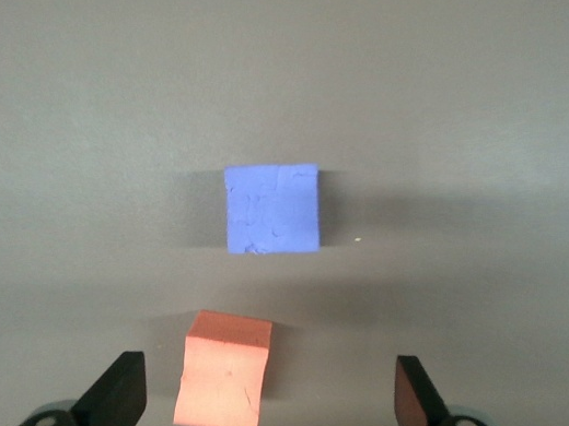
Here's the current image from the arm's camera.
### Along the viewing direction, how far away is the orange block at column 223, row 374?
around 0.292 m

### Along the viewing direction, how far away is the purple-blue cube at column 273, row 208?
around 0.284 m

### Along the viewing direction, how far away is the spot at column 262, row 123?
around 0.337 m

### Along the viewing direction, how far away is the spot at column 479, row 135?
around 0.339 m

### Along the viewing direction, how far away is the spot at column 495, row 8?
around 0.333 m

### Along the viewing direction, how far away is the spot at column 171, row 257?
around 0.344 m

